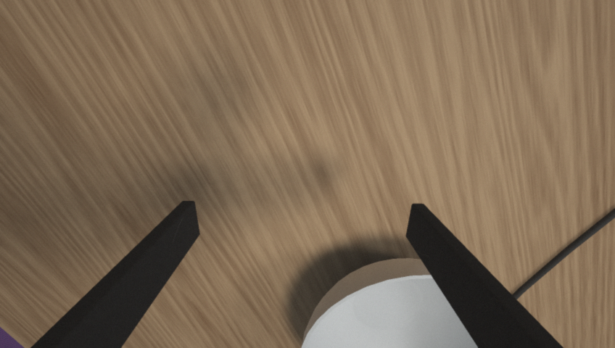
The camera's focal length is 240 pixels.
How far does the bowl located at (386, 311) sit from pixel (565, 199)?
roughly 19.6 cm
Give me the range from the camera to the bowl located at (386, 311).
roughly 26.0 cm
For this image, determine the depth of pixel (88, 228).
roughly 22.8 cm
